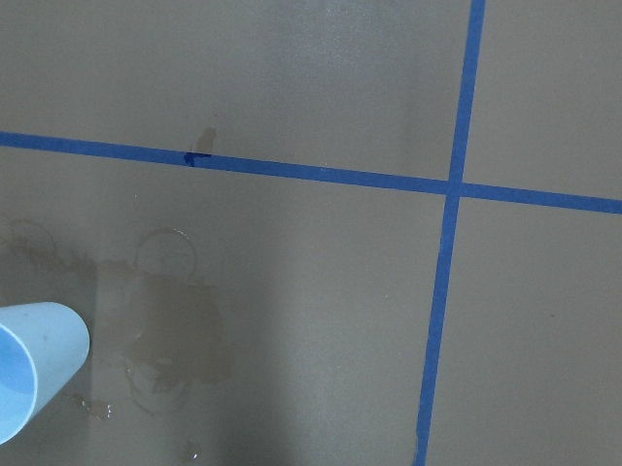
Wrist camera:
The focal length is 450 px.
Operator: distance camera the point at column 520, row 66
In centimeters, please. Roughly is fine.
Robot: 32 cm.
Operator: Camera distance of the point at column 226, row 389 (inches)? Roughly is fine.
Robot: 13 in.
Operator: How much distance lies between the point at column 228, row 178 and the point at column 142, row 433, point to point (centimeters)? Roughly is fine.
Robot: 20 cm.
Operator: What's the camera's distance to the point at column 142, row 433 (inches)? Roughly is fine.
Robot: 13 in.
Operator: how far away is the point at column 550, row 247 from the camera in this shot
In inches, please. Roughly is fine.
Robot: 13 in.
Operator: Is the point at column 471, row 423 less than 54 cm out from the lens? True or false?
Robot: True.
